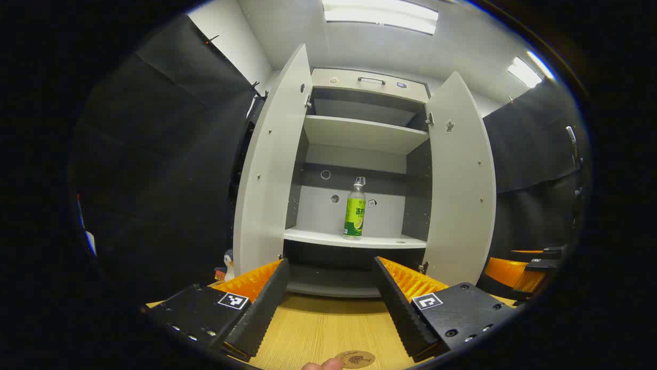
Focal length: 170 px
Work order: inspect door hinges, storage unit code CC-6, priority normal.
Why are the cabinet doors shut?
They aren't shut; they're open.
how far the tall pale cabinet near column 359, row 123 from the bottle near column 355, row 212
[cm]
33.4 cm or so.
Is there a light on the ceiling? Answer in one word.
Yes
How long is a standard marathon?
A standard marathon is about 42.2 kilometres long.
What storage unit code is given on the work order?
CC-6
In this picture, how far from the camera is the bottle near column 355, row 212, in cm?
It's 50.5 cm away.
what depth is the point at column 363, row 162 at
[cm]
Estimated at 74.6 cm.
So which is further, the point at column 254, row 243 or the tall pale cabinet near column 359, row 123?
The tall pale cabinet near column 359, row 123 is further.
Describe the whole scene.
A pale cabinet stands with its doors open, and a bottle with a green label sits on one of its shelves. Two black and orange gripper jaws reach in from the bottom over a wooden surface. Dark material covers the walls at the sides, and there are bright lights overhead.
